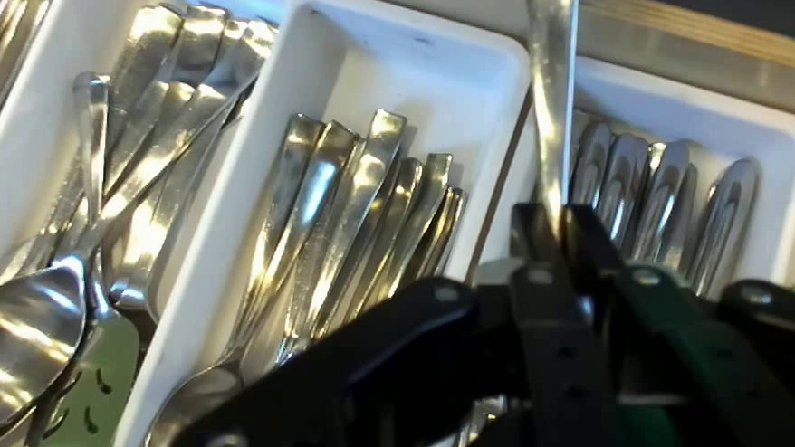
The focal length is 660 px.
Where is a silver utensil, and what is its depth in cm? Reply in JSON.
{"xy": [666, 213], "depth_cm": 32.5}
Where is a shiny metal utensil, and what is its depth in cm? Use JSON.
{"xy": [714, 255], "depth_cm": 31.5}
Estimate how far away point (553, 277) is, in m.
0.129
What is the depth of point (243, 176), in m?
0.327
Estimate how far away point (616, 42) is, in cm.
29.8
